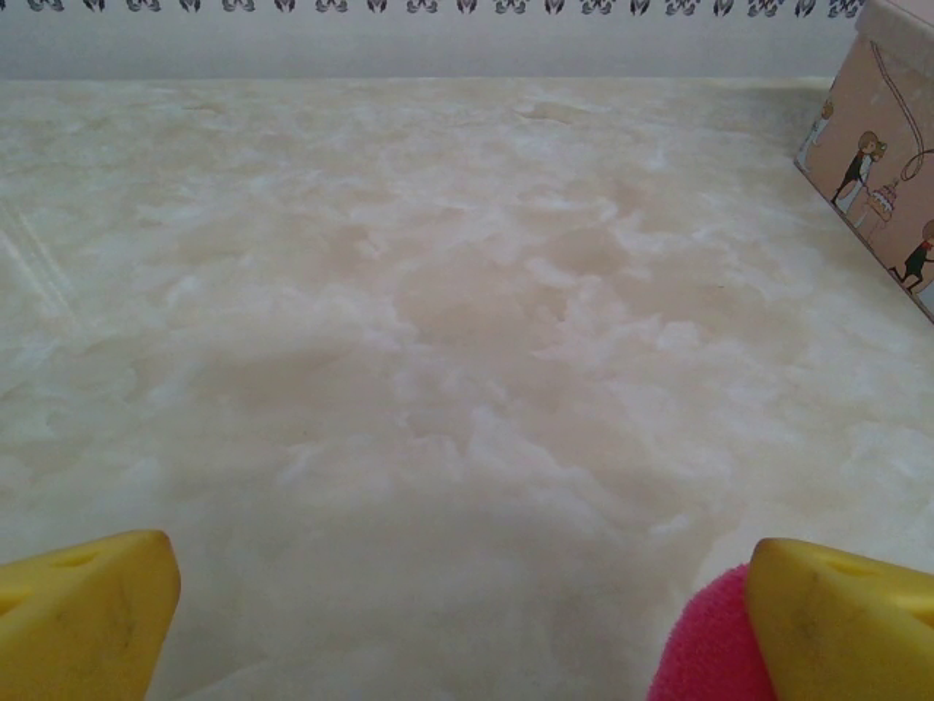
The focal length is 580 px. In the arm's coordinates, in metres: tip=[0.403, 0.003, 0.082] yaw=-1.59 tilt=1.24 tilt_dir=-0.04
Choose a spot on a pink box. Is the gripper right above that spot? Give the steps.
Pink box: pixel (867, 149)
Going straight down, the gripper lands at: (446, 688)
Gap right in the picture ≈ 0.197 m
Gap up in the picture ≈ 0.222 m
Picture right, in the arm's axes = (cos(yaw), sin(yaw)) = (cos(-1.59), sin(-1.59)) = (-0.019, -1.000)
Picture up, in the arm's axes = (-sin(yaw), cos(yaw)) = (1.000, -0.019)
Move = gap right · picture right + gap up · picture up = 0.197 · (-0.019, -1.000) + 0.222 · (1.000, -0.019) = (0.218, -0.201) m
Target = tip + move = (0.403, 0.003) + (0.218, -0.201) = (0.621, -0.198) m
Distance to move = √(0.218² + (-0.201)²) = 0.297 m
Lined up (within 0.02 m)? 0.297 ≥ 0.02, so no
